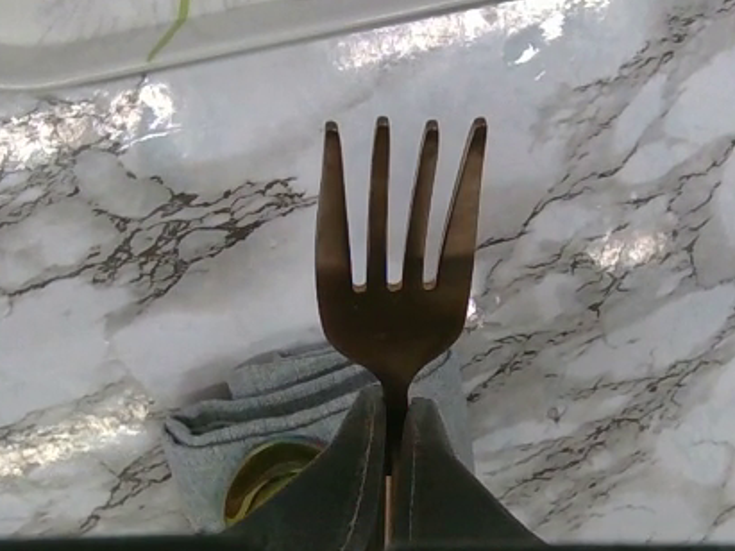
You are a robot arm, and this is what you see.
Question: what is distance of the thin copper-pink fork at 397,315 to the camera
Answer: It's about 12.4 centimetres away.

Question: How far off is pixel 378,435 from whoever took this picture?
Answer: Roughly 11.6 centimetres from the viewpoint.

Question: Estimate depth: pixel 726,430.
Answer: Its depth is about 26.9 centimetres.

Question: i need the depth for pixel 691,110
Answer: Approximately 23.3 centimetres.

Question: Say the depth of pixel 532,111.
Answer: That's 22.4 centimetres.

